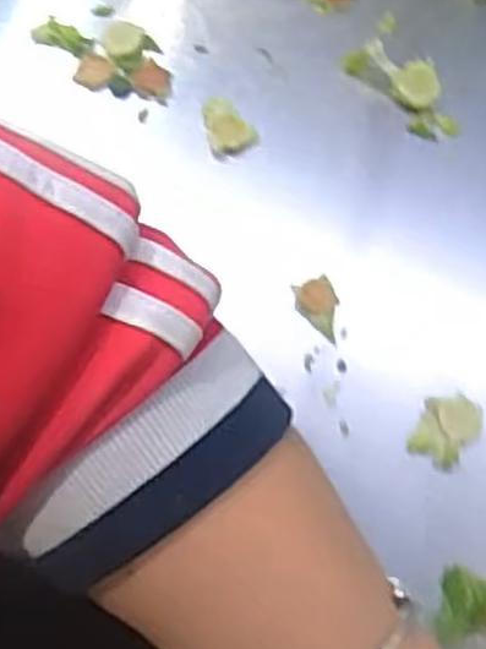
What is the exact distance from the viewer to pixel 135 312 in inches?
9.16

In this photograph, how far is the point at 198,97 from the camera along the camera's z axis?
0.512 meters

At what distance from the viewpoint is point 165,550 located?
0.246 metres

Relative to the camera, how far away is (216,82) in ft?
1.702

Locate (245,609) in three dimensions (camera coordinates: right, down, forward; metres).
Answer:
(0.001, 0.072, 0.249)

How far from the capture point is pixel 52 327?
0.218 metres

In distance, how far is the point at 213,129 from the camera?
503 millimetres

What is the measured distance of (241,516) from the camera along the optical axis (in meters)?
0.243

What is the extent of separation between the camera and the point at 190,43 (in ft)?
1.726

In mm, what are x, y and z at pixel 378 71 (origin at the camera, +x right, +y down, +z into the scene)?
(79, -146, 506)

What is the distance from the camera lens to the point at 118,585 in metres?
0.254

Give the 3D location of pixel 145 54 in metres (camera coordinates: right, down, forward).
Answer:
(-0.058, -0.160, 0.521)
